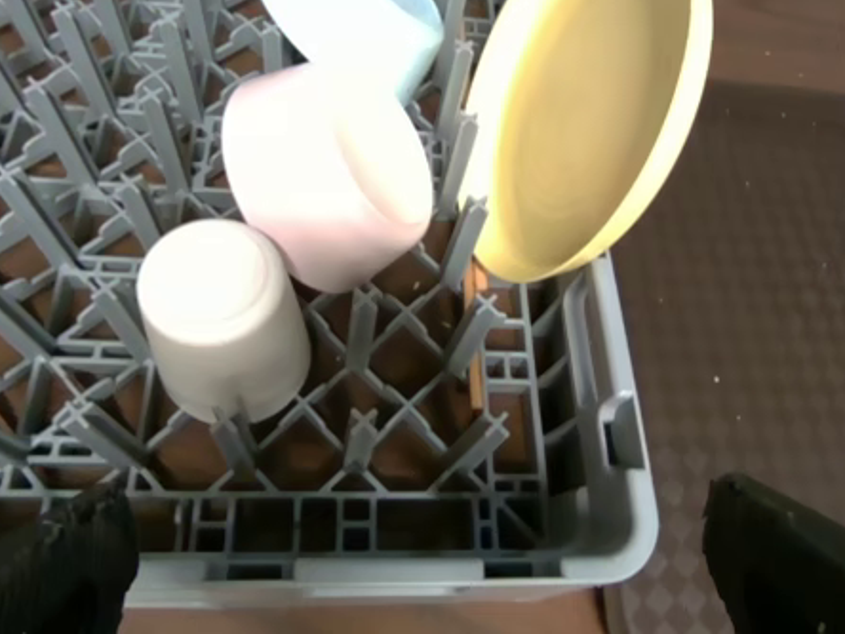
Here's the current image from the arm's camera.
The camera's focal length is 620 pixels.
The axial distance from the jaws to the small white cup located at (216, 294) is 15 centimetres.
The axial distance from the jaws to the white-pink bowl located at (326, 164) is 19 centimetres.
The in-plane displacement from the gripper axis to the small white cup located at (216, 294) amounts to 8 centimetres to the left and 4 centimetres down.
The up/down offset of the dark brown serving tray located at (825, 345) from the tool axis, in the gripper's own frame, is 13 centimetres down.
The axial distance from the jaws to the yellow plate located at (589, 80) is 26 centimetres.
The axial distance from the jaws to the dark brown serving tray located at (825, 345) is 27 centimetres.
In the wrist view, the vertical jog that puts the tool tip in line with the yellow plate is 3 centimetres up.
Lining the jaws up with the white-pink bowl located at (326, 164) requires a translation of 4 centimetres to the left and 0 centimetres up.
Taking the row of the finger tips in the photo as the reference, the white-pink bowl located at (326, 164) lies above it.
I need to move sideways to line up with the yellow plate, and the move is 9 centimetres to the right.
